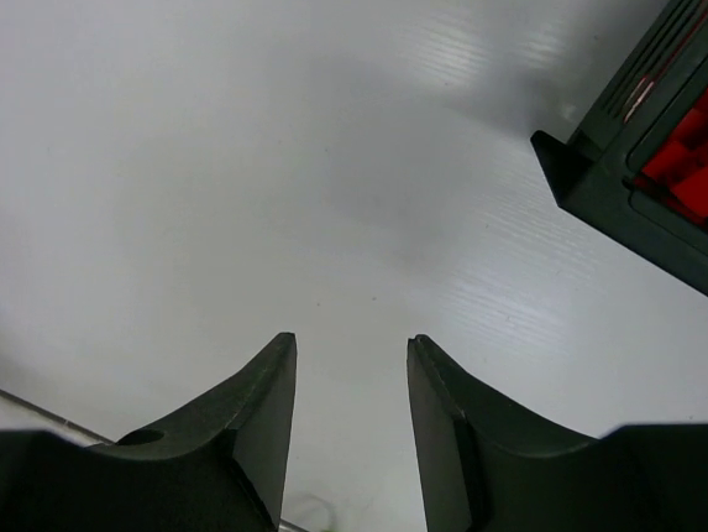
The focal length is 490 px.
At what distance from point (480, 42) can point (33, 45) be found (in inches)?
11.22

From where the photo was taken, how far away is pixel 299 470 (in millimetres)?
420

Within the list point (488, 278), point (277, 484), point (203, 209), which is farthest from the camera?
point (203, 209)

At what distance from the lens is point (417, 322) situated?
13.10 inches

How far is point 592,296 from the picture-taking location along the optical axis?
295mm

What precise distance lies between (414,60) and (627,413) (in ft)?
0.873

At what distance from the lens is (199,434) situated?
75mm

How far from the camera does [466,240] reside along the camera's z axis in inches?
11.86

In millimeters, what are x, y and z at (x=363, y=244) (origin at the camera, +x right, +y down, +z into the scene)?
(6, -14, 319)

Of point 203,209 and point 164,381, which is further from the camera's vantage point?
point 164,381

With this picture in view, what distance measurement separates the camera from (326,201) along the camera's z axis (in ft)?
1.028

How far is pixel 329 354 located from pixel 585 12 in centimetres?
26.3

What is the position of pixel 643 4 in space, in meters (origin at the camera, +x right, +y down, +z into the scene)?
(0.140, -0.126, 0.232)

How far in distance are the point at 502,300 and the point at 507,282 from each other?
1.3 cm

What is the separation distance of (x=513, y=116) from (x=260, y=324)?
226mm

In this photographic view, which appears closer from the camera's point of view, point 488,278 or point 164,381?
point 488,278

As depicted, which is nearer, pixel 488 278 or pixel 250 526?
pixel 250 526

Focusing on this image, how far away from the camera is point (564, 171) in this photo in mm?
192

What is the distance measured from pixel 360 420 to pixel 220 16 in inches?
11.60

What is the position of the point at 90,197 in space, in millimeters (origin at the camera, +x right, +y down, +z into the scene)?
(-193, -50, 357)

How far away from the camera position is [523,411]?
87 millimetres

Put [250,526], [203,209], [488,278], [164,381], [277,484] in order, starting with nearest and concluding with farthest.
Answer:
[250,526] < [277,484] < [488,278] < [203,209] < [164,381]

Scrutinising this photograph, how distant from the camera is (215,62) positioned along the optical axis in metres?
0.295
